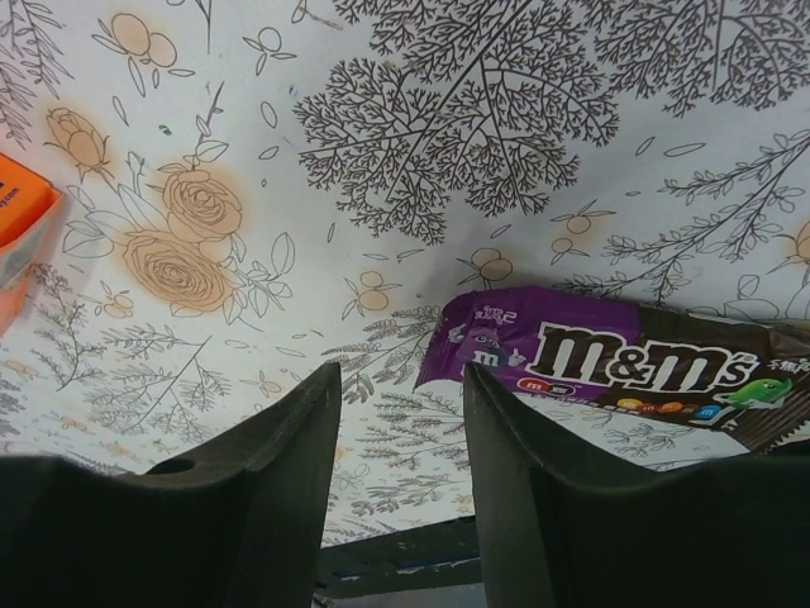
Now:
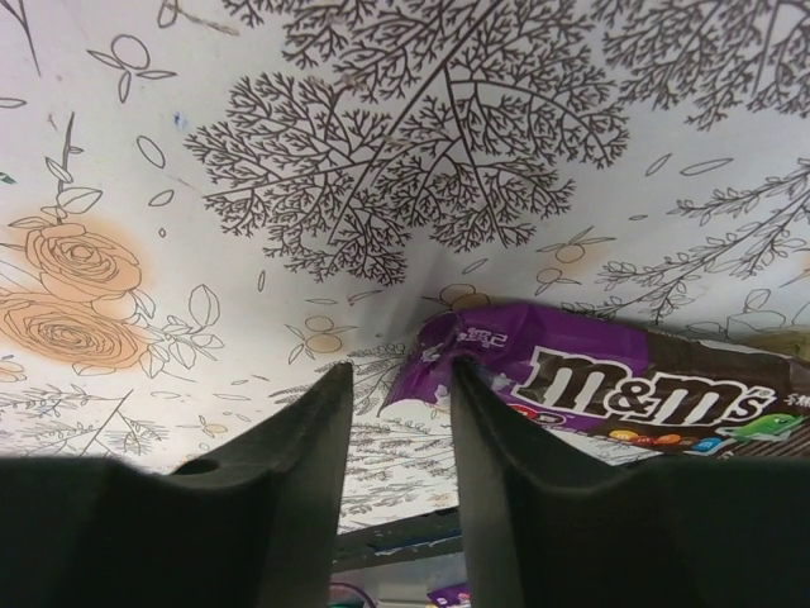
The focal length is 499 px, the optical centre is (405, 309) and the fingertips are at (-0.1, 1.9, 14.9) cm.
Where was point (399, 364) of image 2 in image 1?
[433, 330]
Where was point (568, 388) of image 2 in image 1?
[572, 358]
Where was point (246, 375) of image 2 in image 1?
[305, 329]
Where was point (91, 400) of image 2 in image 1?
[176, 344]
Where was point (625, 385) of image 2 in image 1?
[622, 354]
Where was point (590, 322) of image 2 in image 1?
[587, 300]
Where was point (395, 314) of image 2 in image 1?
[434, 275]
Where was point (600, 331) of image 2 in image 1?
[596, 306]
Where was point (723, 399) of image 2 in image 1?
[711, 365]
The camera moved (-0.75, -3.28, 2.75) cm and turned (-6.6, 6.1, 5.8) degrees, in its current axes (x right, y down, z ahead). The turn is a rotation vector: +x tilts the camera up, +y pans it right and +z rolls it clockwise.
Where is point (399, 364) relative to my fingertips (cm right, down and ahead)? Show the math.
Match in image 1: (433, 330)
Lens distortion: small
Without the rotation = (433, 330) rotated by (6.6, -6.1, -5.8) degrees = (379, 272)
Shift in y = 272 - 364 = -92 px
Pixels from centre = 272 - 309 = -37 px
Depth = (focal length * move down - pixels from centre * move ahead) / shift = (499 * (-3.28) - (-37) * 2.75) / (-92) = (-1636.72 - (-101.75)) / (-92) = -1534.97 / (-92) = 16.7 cm
Right of the camera = (x - centre x) * depth / focal length = (399 - 405) * 16.7 / 499 = -0.2 cm
Down from the camera = (y - centre y) * depth / focal length = (364 - 309) * 16.7 / 499 = 1.8 cm
Offset = (right, down, depth) - fingertips = (-0.2, 1.8, 16.7) - (-0.1, 1.9, 14.9) = (-0.1, -0.1, 1.8) cm
Is that point where the fingertips would close? maybe
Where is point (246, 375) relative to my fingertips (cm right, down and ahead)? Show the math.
Match in image 1: (305, 329)
Lens distortion: small
Without the rotation = (305, 329) rotated by (6.6, -6.1, -5.8) degrees = (248, 284)
Shift in y = 284 - 375 = -91 px
Pixels from centre = 284 - 309 = -25 px
Depth = (focal length * move down - pixels from centre * move ahead) / shift = (499 * (-3.28) - (-25) * 2.75) / (-91) = (-1636.72 - (-68.75)) / (-91) = -1567.97 / (-91) = 17.2 cm
Right of the camera = (x - centre x) * depth / focal length = (246 - 405) * 17.2 / 499 = -5.5 cm
Down from the camera = (y - centre y) * depth / focal length = (375 - 309) * 17.2 / 499 = 2.3 cm
Offset = (right, down, depth) - fingertips = (-5.5, 2.3, 17.2) - (-0.1, 1.9, 14.9) = (-5.4, 0.4, 2.3) cm
Is that point where the fingertips would close? no
